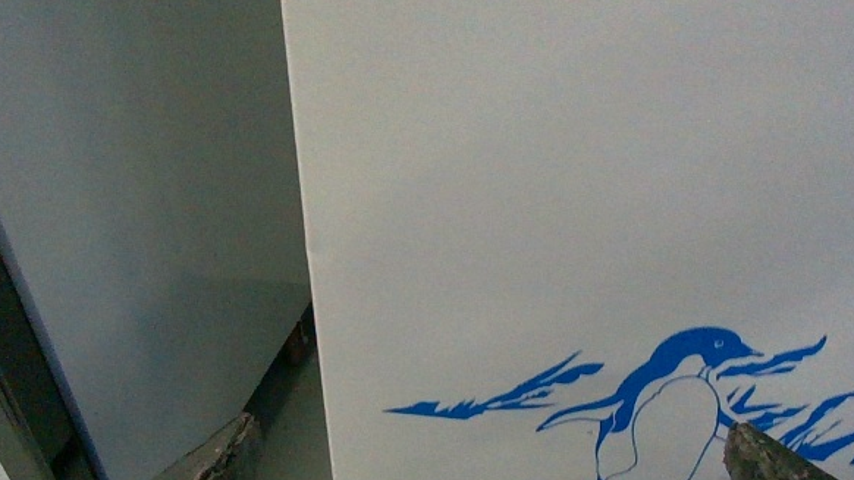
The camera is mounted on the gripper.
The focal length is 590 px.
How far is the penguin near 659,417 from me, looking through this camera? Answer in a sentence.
In this image, the depth of the penguin near 659,417 is roughly 302 mm.
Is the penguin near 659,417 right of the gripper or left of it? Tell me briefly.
The penguin near 659,417 is positioned to the gripper's right.
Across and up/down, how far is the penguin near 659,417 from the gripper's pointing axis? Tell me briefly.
Go 105 mm right and 127 mm down.
